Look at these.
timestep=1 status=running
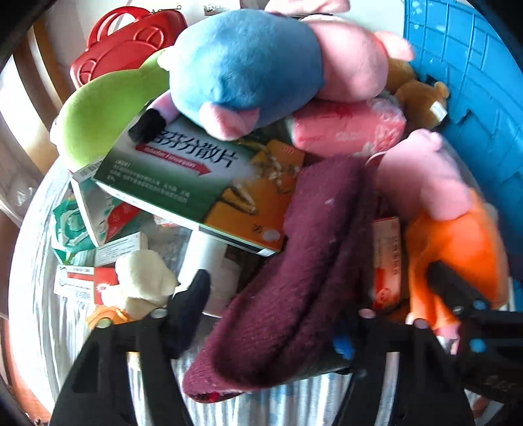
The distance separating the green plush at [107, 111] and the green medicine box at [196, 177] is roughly 13 cm.
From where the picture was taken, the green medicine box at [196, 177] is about 13 cm away.
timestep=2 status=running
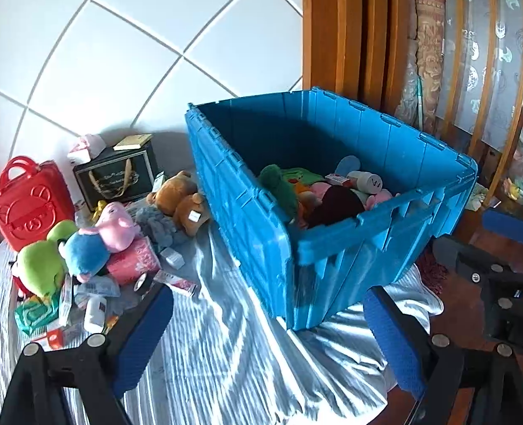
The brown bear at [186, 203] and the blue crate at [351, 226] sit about 48 cm from each other.
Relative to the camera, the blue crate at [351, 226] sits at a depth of 26 cm.
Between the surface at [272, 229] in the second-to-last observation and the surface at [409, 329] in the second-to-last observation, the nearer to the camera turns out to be the surface at [409, 329] in the second-to-last observation.
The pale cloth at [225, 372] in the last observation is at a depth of 40 cm.
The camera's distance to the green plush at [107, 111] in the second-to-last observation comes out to 13 cm.
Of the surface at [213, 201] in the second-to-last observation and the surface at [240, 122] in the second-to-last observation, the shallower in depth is the surface at [240, 122] in the second-to-last observation.
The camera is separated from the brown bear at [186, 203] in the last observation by 64 cm.
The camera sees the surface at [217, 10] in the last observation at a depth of 66 cm.
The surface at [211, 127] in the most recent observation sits 47 cm from the camera.
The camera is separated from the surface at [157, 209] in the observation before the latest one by 12 cm.
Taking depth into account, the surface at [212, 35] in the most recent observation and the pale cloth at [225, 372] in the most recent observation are 95 cm apart.
